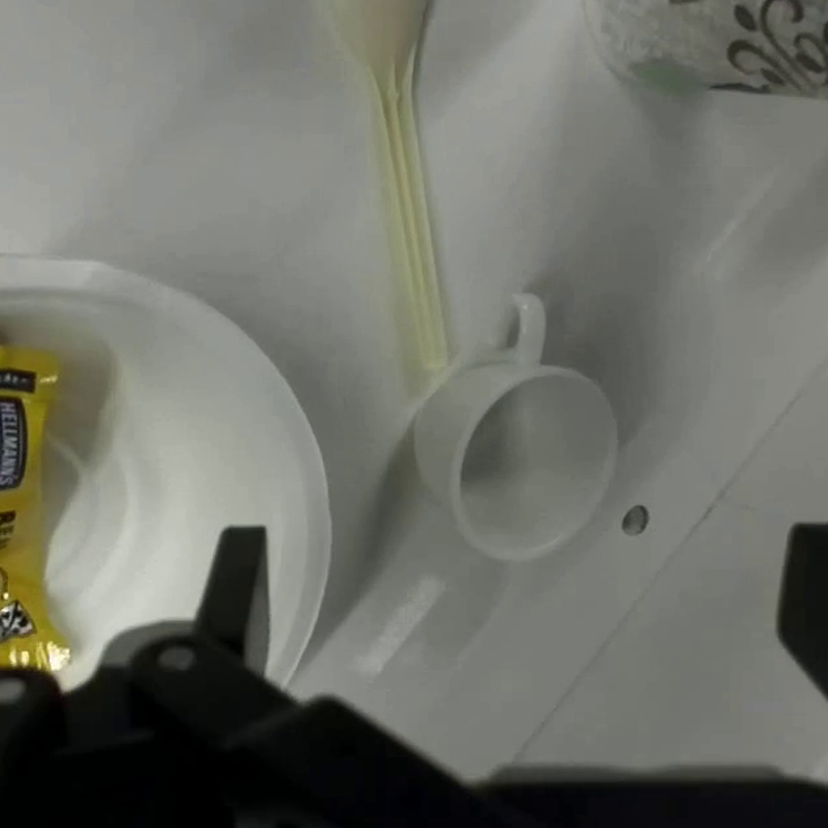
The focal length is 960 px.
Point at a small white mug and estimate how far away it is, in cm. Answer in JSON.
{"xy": [521, 461], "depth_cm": 32.2}
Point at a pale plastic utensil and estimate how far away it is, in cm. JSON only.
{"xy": [411, 206], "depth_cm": 30.0}
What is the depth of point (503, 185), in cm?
31.4
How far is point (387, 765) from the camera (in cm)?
8.9
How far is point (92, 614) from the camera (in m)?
0.29
